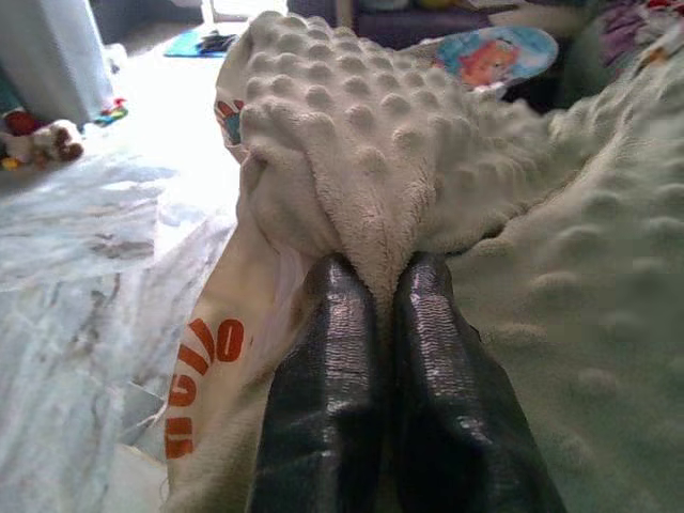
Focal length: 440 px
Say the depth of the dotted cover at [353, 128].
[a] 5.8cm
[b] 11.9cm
b
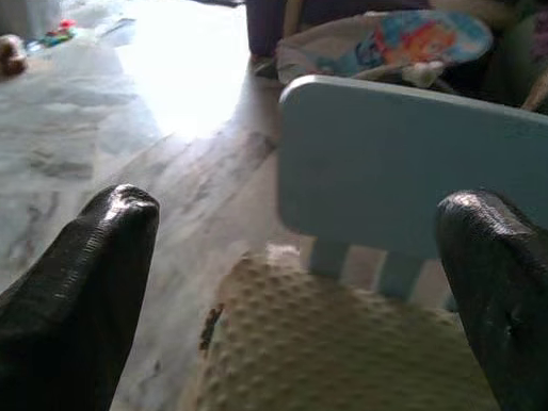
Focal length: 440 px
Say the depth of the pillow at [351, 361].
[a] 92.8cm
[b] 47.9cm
b
